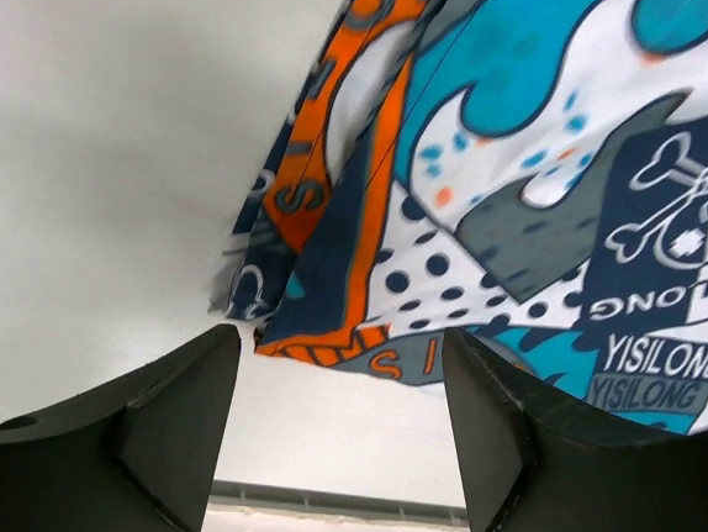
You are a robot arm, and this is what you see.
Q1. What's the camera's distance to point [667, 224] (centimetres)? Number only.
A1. 22.4

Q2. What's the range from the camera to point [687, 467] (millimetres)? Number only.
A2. 43

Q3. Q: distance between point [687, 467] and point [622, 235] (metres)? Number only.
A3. 0.207

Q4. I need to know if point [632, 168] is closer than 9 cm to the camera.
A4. No.

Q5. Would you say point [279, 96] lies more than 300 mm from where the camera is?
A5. No.

